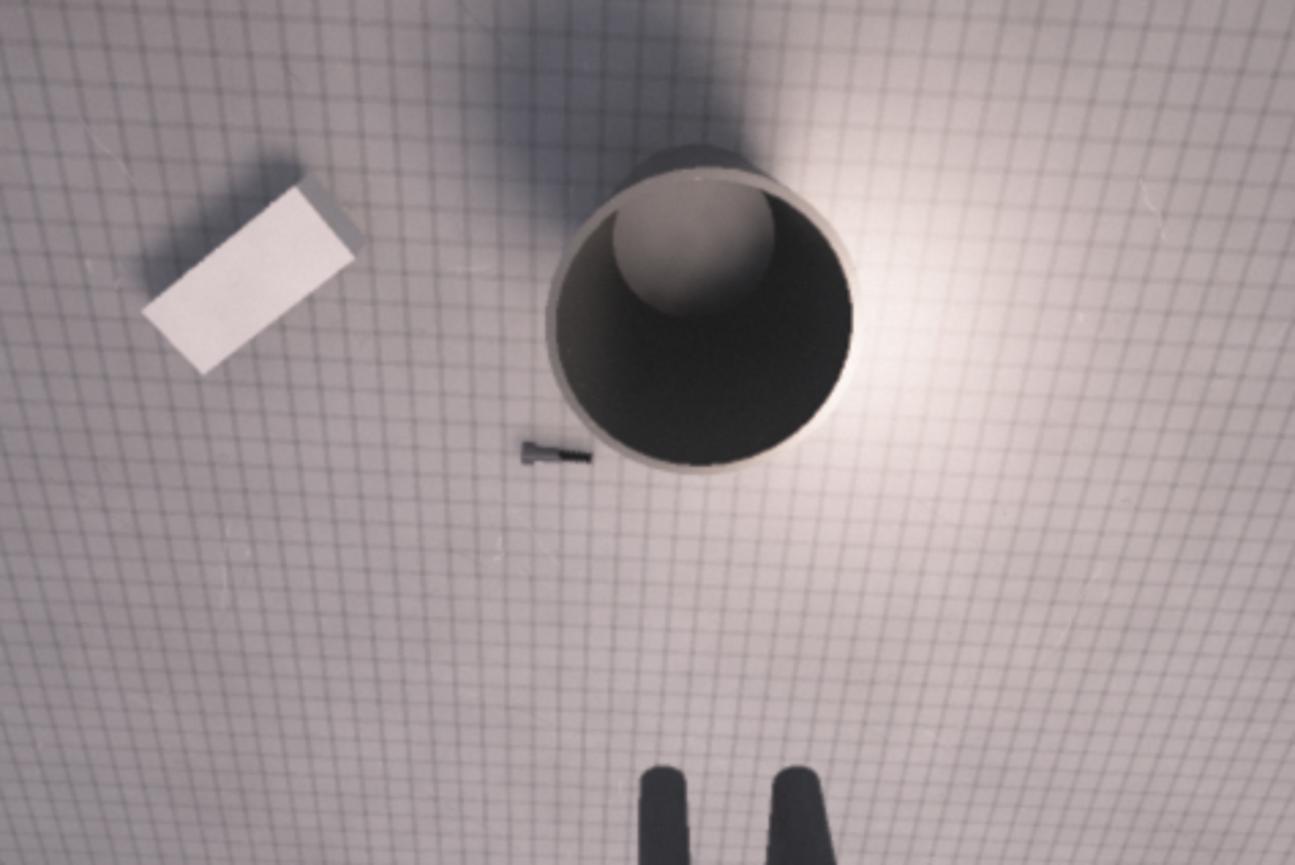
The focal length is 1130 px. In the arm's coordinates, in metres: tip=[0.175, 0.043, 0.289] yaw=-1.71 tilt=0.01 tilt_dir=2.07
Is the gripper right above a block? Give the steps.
Block: pixel (257, 274)
Where the gripper would land: (675, 159)
Error right in the picture ≈ -0.143 m
Error up in the picture ≈ -0.036 m
Picture right, in the arm's axes = (cos(yaw), sin(yaw)) = (cos(-1.71), sin(-1.71)) = (-0.139, -0.990)
Picture up, in the arm's axes = (-sin(yaw), cos(yaw)) = (0.990, -0.139)
Move = error right × picture right + error up × picture up = -0.143 × (-0.139, -0.990) + (-0.036) × (0.990, -0.139) = (-0.016, 0.147) m
Target = tip + move = (0.175, 0.043) + (-0.016, 0.147) = (0.159, 0.190) m
Distance to move = √((-0.016)² + 0.147²) = 0.148 m
Lined up (within 0.02 m)? 0.148 ≥ 0.02, so no
